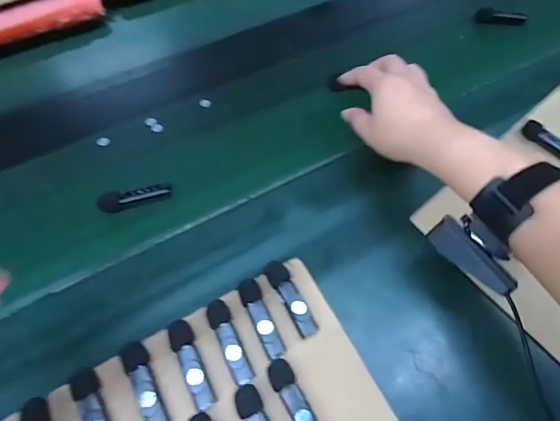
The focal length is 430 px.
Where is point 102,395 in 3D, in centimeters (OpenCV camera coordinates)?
(-12.9, 13.3, 34.2)

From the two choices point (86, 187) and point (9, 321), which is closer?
point (9, 321)

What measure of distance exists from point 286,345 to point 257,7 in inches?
22.26

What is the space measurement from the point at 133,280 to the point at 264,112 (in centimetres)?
22.8

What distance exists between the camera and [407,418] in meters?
0.338

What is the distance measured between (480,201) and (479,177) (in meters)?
0.017

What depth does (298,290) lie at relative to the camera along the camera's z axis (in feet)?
1.206

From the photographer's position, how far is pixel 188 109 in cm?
49.1

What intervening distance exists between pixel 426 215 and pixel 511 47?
0.293m

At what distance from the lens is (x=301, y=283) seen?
1.241ft

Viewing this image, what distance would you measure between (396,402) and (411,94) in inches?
9.55

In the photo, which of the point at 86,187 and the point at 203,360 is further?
the point at 86,187

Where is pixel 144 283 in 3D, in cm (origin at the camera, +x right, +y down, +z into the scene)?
(-11.8, 6.1, 39.5)

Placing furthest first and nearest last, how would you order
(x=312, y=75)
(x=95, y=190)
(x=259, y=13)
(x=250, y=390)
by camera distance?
(x=259, y=13) → (x=312, y=75) → (x=95, y=190) → (x=250, y=390)

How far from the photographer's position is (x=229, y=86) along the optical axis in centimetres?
50.9

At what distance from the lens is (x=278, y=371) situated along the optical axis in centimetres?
34.0

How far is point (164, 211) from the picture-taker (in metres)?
0.441

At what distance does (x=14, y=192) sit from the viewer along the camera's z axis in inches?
17.31

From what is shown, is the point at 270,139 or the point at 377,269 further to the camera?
the point at 270,139

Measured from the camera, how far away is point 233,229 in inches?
15.94

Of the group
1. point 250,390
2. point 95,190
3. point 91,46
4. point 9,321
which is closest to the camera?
point 250,390

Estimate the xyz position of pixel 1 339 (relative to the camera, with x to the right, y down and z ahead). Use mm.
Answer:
(-219, 98, 369)

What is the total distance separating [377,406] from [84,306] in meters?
0.251
